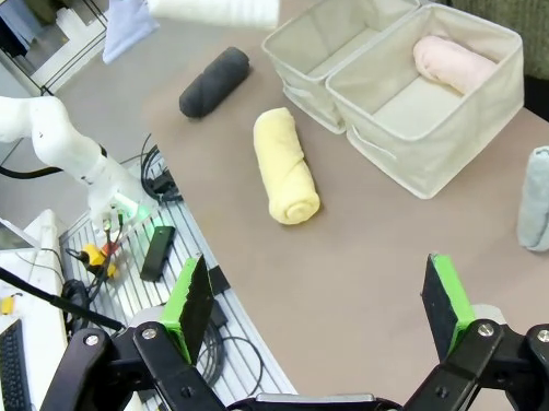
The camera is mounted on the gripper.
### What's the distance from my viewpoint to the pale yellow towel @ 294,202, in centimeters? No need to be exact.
63 cm

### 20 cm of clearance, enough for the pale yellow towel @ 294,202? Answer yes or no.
Yes

